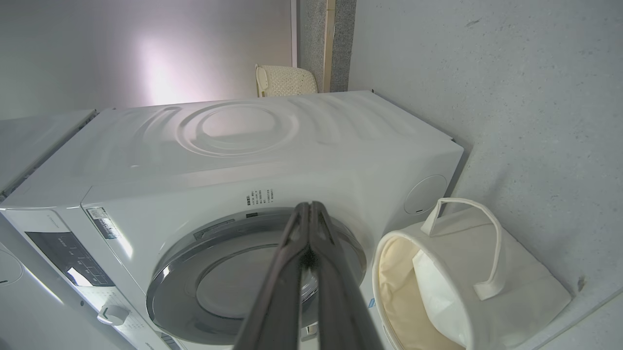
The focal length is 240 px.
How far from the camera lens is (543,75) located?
12.27 inches

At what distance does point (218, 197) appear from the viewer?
13.48 inches

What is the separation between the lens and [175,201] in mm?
332

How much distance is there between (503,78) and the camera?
1.206 ft

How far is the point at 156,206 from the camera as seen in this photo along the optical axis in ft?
1.076

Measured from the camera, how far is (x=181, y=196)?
1.082ft

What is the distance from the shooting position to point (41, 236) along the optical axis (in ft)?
1.050

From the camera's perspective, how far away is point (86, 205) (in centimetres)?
30.2
